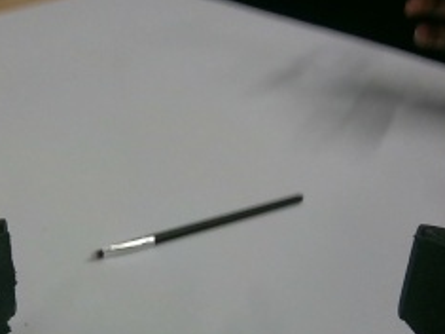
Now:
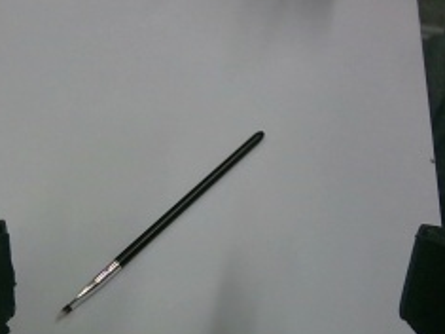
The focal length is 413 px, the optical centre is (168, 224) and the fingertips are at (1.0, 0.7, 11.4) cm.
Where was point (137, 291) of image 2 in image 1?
[164, 266]
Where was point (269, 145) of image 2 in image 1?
[306, 205]
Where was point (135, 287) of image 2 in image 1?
[163, 263]
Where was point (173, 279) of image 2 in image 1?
[195, 267]
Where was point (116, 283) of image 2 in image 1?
[148, 254]
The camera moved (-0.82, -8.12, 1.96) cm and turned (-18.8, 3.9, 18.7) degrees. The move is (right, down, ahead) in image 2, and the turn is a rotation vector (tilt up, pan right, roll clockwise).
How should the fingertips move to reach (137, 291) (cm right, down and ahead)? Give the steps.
Match in image 1: (164, 266)
Lens distortion: small
With the camera's turn undone = (164, 266) rotated by (18.8, -3.9, -18.7) degrees = (127, 135)
Disparity in y = 135 - 291 = -156 px
Pixels from centre = 135 - 224 = -89 px
Depth = (focal length * move down - pixels from centre * move ahead) / disparity = (413 * (-8.12) - (-89) * 1.96) / (-156) = (-3353.56 - (-174.44)) / (-156) = -3179.12 / (-156) = 20.4 cm
Right of the camera = (x - centre x) * depth / focal length = (137 - 168) * 20.4 / 413 = -1.5 cm
Down from the camera = (y - centre y) * depth / focal length = (291 - 224) * 20.4 / 413 = 3.3 cm
From the fingertips = (right, down, depth) - fingertips = (-1.5, 3.3, 20.4) - (1.0, 0.7, 11.4) = (-2.5, 2.6, 9.0) cm
Is that point where the fingertips would close? no
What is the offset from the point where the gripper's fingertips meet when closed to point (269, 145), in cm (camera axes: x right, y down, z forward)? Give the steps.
Match in image 1: (306, 205)
Lens distortion: small
With the camera's turn undone = (306, 205) rotated by (18.8, -3.9, -18.7) degrees = (249, 23)
Disparity in y = 23 - 145 = -122 px
Pixels from centre = 23 - 224 = -201 px
Depth = (focal length * move down - pixels from centre * move ahead) / disparity = (413 * (-8.12) - (-201) * 1.96) / (-122) = (-3353.56 - (-393.96)) / (-122) = -2959.6 / (-122) = 24.3 cm
Right of the camera = (x - centre x) * depth / focal length = (269 - 168) * 24.3 / 413 = 5.9 cm
Down from the camera = (y - centre y) * depth / focal length = (145 - 224) * 24.3 / 413 = -4.6 cm
From the fingertips = (right, down, depth) - fingertips = (5.9, -4.6, 24.3) - (1.0, 0.7, 11.4) = (4.9, -5.3, 12.9) cm
Is that point where the fingertips would close? no
